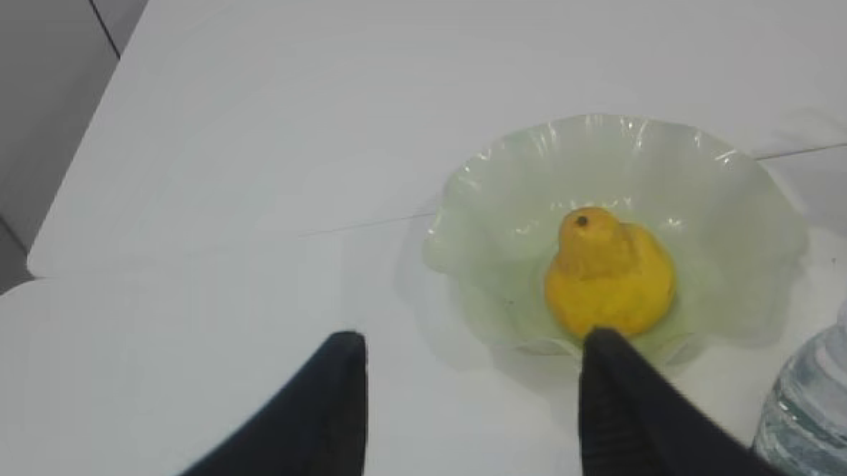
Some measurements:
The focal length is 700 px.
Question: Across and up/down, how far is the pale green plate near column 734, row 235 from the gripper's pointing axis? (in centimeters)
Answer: 16.8 right, 11.0 down

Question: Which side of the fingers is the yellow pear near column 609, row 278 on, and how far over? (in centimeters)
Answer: 7.8 right

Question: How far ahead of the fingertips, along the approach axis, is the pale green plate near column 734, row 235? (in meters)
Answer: 0.303

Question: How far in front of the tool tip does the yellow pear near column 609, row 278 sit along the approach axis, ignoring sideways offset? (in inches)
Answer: 9.5

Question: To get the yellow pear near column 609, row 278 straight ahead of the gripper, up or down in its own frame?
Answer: down

